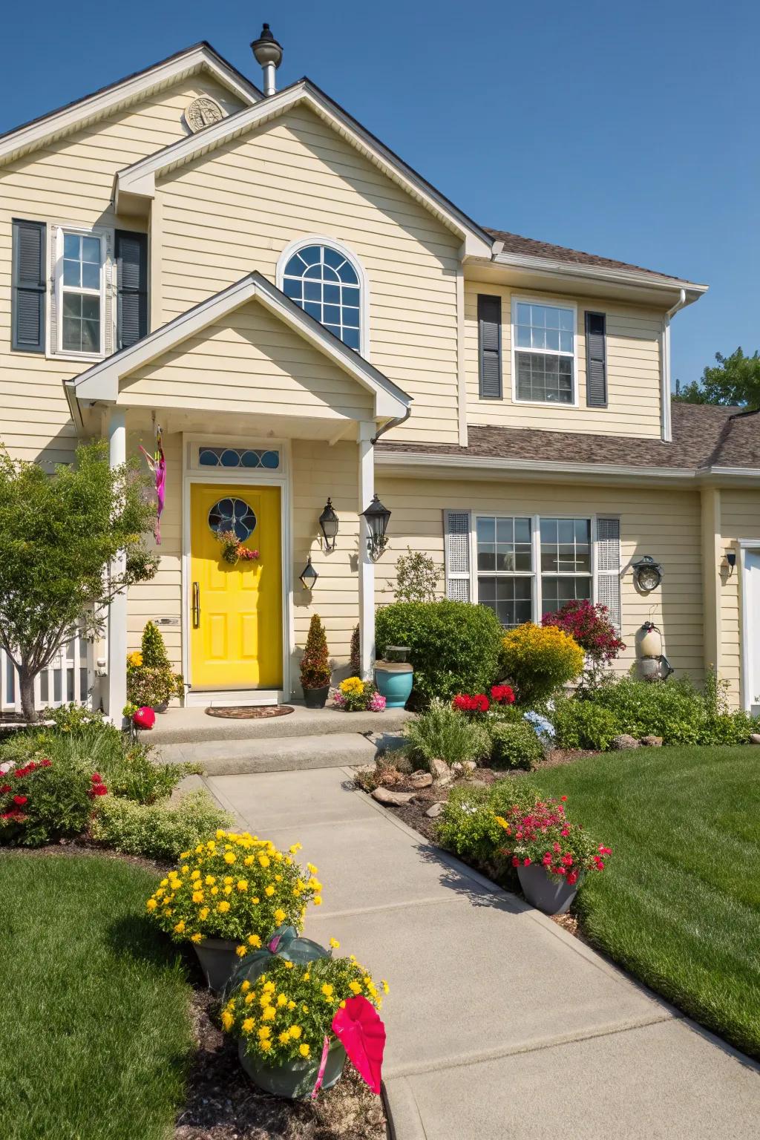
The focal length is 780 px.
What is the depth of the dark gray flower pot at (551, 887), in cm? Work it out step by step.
Opposite edges: (516, 869), (576, 894)
True size ~ 37.0 cm
Size in pixels = sqrt((576 - 516)**2 + (894 - 869)**2) = 65 px
Depth = focal length * true size / size in pixels = 780 * 37.0 / 65 = 444.0 cm
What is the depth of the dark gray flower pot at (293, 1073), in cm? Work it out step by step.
Opposite edges: (238, 1059), (346, 1057)
True size ~ 37.9 cm
Size in pixels = sqrt((346 - 238)**2 + (1059 - 1057)**2) = 108 px
Depth = focal length * true size / size in pixels = 780 * 37.9 / 108 = 273.7 cm
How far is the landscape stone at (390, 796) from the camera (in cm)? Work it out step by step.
Opposite edges: (371, 793), (411, 801)
True size ~ 32.9 cm
Size in pixels = sqrt((411 - 371)**2 + (801 - 793)**2) = 41 px
Depth = focal length * true size / size in pixels = 780 * 32.9 / 41 = 625.9 cm
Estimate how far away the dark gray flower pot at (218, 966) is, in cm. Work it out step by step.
Opposite edges: (216, 939), (216, 994)
True size ~ 24.7 cm
Size in pixels = 994 - 939 = 55 px
Depth = focal length * true size / size in pixels = 780 * 24.7 / 55 = 350.3 cm
